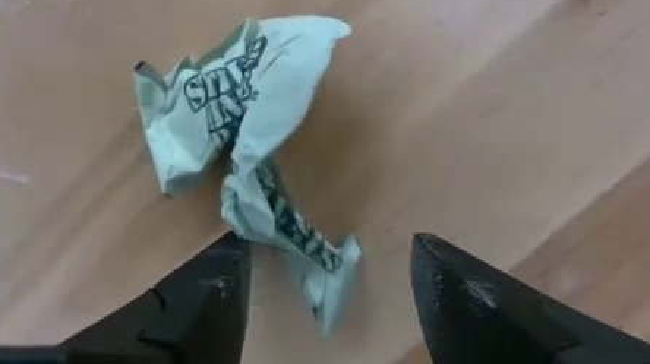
**Tell me the distance between the camera and point column 311, row 208.**
Approximately 11.2 cm

**Guess how far the pale green wrapped candy @ column 248, row 105 is from the lens.**
Approximately 8.9 cm

**What's the 3D distance point column 126, row 167 to the pale green wrapped candy @ column 248, row 105?**
Approximately 3.6 cm

**Estimate how far from the lens point column 113, row 180 is.**
Approximately 10.5 cm

**Camera-to-point column 63, row 149 range?**
Approximately 10.2 cm

